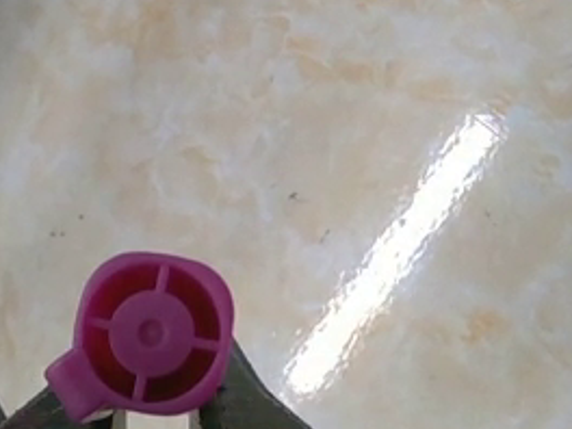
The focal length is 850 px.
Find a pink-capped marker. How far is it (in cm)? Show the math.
Location: (154, 319)
Edge pixels: (74, 336), (230, 336)
Size in pixels = 230 - 74 = 156 px
Physical size ≈ 1.7 cm
Depth = focal length · physical size / size in pixels = 850 · 1.7 / 156 = 9.3 cm
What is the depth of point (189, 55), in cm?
40.5
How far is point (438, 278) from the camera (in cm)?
30.2
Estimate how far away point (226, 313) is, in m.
0.093
